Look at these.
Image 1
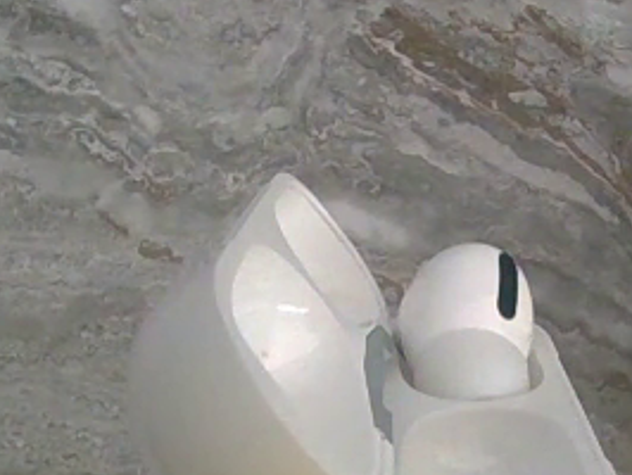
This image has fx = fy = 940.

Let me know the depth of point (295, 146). 0.303 m.
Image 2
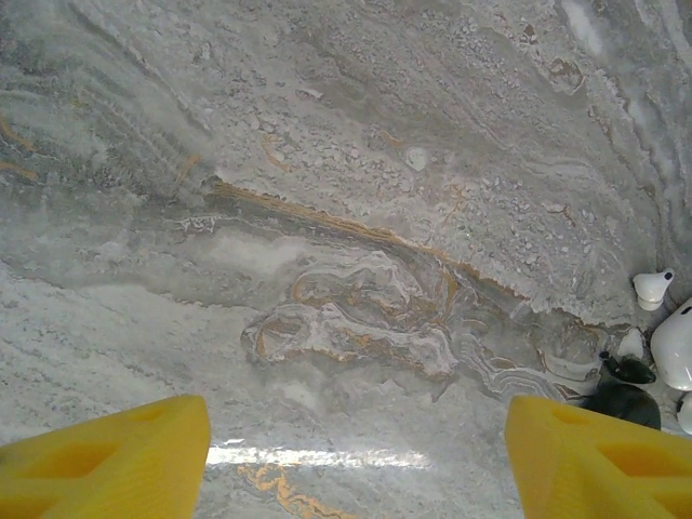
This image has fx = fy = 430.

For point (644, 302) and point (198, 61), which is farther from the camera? Point (644, 302).
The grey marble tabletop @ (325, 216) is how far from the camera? 0.179 m.
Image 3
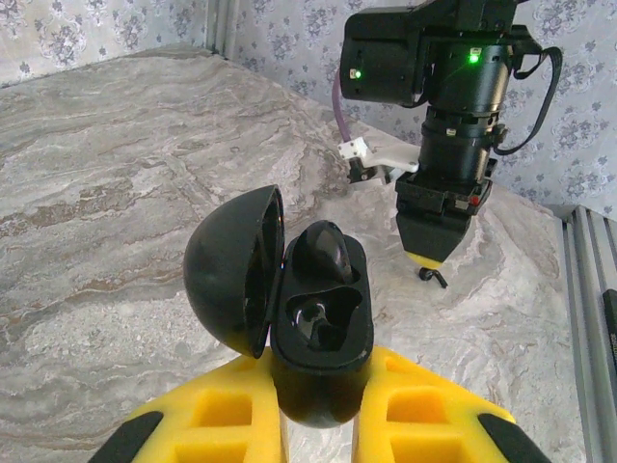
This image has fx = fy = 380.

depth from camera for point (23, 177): 0.358 m.
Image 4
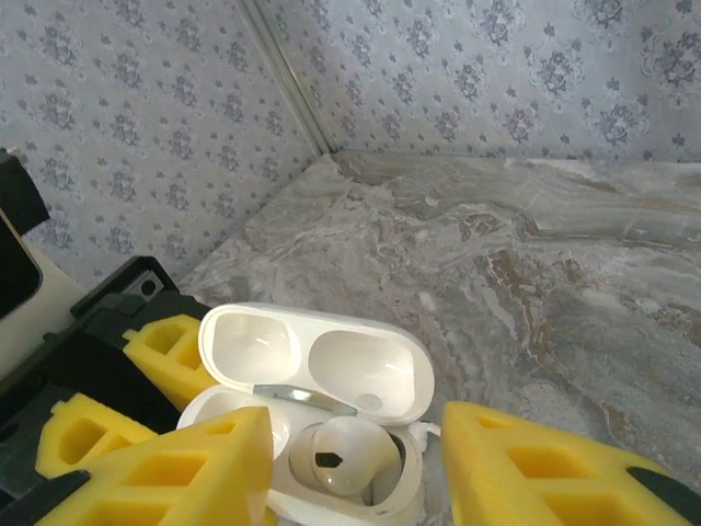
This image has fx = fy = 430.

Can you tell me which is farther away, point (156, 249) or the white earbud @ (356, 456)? Point (156, 249).
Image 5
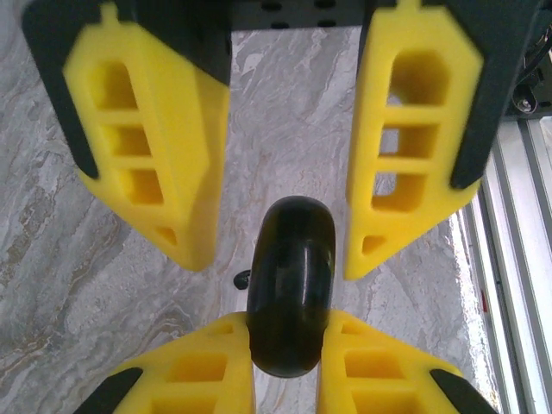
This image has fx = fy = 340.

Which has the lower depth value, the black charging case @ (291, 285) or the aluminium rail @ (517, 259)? The black charging case.
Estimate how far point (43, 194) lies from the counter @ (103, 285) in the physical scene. 0.154 m.
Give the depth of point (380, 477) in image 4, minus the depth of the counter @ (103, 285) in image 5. -0.277 m.
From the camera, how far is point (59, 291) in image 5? 0.372 m.
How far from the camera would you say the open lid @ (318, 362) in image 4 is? 0.098 m.
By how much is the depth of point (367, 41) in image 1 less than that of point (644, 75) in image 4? 0.077 m.
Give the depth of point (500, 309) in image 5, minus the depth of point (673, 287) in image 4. -0.044 m.
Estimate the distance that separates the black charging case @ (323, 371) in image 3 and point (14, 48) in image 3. 0.578 m.
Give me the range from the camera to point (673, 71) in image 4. 0.397 m.
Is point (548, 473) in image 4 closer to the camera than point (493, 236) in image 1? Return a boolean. True
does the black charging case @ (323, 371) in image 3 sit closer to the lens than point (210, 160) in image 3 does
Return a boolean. True
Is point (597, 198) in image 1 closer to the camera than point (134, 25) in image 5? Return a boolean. False
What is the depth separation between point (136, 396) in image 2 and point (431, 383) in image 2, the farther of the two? 0.045 m.
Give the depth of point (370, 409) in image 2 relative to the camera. 0.197 m.
